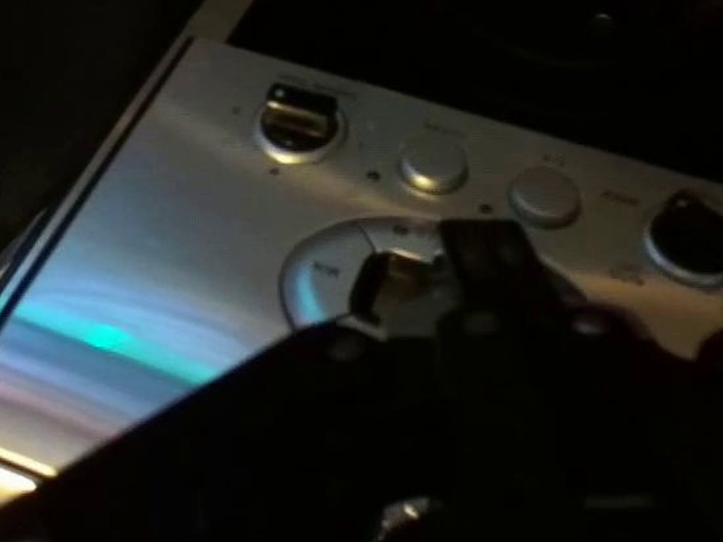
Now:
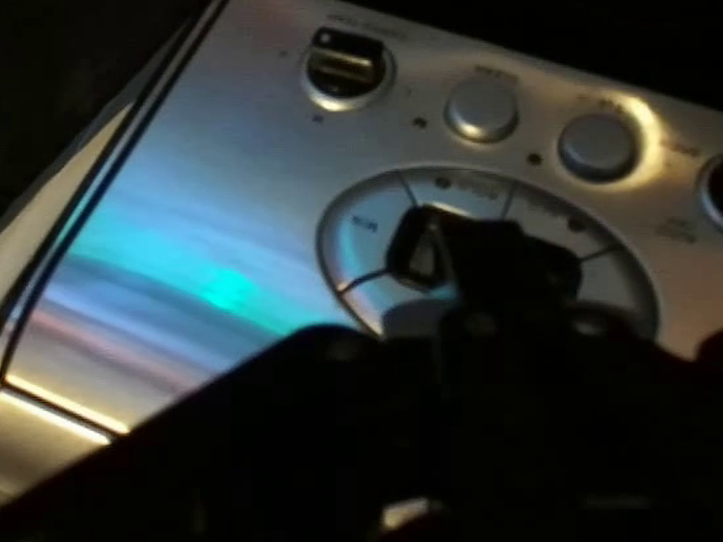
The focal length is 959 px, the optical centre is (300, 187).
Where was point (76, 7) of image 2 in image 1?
[4, 124]
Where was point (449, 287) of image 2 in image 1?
on the gripper
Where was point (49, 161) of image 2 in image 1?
out of view
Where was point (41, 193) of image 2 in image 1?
out of view
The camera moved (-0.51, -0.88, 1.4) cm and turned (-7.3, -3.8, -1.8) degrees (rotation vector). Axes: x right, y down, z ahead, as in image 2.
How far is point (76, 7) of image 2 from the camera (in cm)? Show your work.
Same point in image 1: (4, 124)
Lens distortion: small
With the camera's turn undone = (4, 124) rotated by (7.3, 3.8, 1.8) degrees = (72, -7)
Disparity in y = -7 - 7 = -14 px
Pixels from centre = -7 - 187 = -194 px
Depth = (focal length * move down - pixels from centre * move ahead) / disparity = (959 * (-0.88) - (-194) * 1.4) / (-14) = (-843.92 - (-271.6)) / (-14) = -572.32 / (-14) = 40.9 cm
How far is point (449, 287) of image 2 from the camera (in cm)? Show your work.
Same point in image 1: it moves with the camera, so can't triangulate
Depth ≈ 14.9 cm
